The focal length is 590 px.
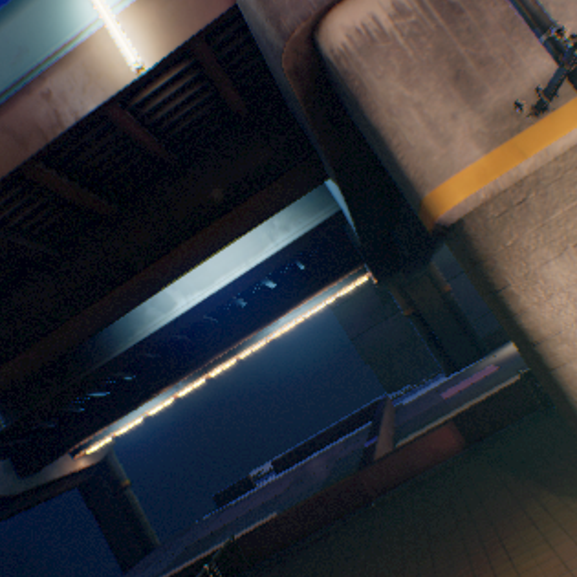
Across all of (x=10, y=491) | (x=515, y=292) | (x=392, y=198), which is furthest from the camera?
(x=10, y=491)

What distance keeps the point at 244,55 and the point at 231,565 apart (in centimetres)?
1385

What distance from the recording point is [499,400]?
1606 cm

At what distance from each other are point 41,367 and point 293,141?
28.7 feet

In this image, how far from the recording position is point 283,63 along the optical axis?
845cm

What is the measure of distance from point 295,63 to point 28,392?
1513cm

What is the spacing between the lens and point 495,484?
12.1 metres

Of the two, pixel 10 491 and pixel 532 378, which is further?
pixel 10 491

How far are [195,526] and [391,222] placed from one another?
1042 inches

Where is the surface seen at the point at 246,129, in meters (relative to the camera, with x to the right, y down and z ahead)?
(-0.93, -3.34, 12.47)

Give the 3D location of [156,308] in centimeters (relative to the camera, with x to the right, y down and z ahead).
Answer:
(-423, 67, 1837)

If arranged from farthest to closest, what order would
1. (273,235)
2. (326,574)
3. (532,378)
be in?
(273,235) > (532,378) > (326,574)

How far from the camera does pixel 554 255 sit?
290 inches

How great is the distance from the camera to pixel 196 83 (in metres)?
10.9

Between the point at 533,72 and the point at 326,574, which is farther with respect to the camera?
the point at 326,574

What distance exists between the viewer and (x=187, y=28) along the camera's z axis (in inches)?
365

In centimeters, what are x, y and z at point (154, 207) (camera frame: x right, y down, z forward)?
(-298, -175, 1284)

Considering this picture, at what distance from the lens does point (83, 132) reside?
10414 millimetres

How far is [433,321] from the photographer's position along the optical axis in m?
37.3

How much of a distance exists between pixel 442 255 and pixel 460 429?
3396cm

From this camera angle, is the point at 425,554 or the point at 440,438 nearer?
the point at 425,554

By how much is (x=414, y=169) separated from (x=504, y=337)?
31.8 meters

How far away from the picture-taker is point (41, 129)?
31.5 feet
